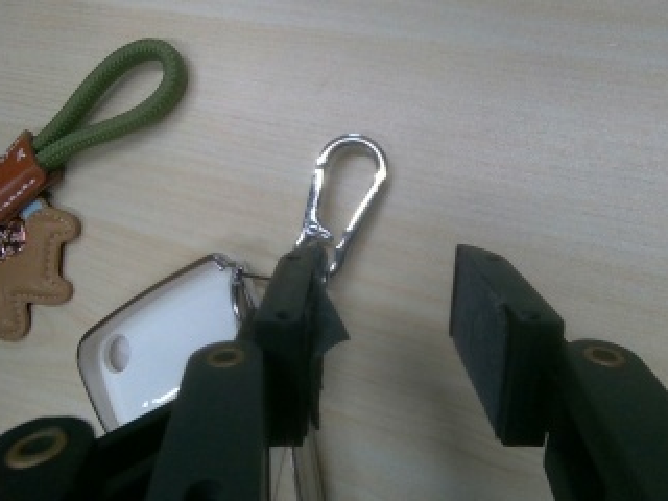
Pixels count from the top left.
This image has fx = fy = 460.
i need the depth for the white car key at 168,349 About 6.0 inches.
Based on this photo, what's the distance between the white car key at 168,349 and the tan bear-shaped charm at 17,276? About 3.2 inches.
Compute the depth of pixel 322,234 in camera coordinates. About 5.7 inches.
